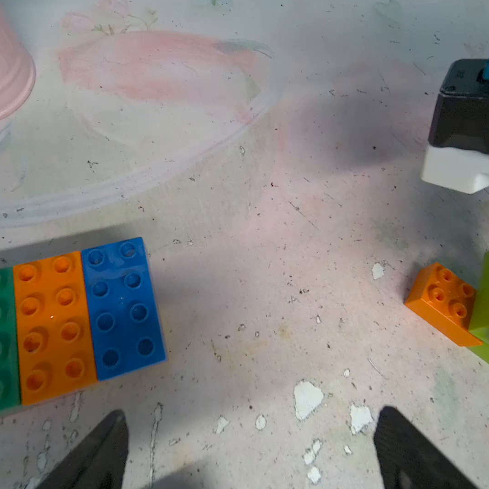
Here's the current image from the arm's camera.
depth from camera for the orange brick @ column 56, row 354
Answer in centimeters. around 14.6 cm
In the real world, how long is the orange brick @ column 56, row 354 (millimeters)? around 63 mm
